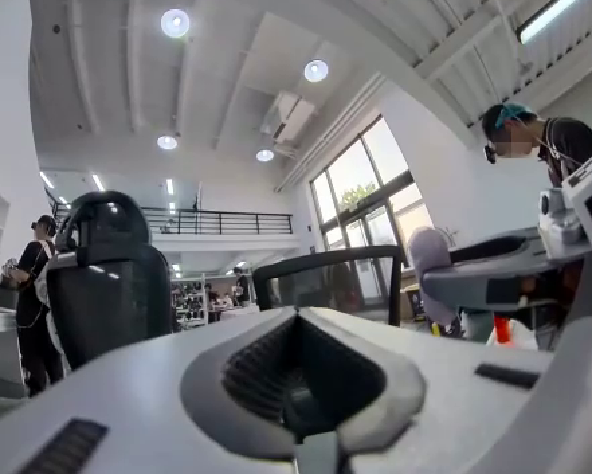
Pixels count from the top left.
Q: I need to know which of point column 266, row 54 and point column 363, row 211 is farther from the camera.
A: Looks like point column 363, row 211.
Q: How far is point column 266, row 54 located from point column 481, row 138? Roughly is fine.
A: Best guess: 4.3 m.
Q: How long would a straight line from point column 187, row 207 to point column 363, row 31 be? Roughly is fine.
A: Roughly 5.4 m.
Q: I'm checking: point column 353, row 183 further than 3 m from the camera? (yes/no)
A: Yes.
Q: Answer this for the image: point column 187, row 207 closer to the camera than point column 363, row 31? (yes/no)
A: No.
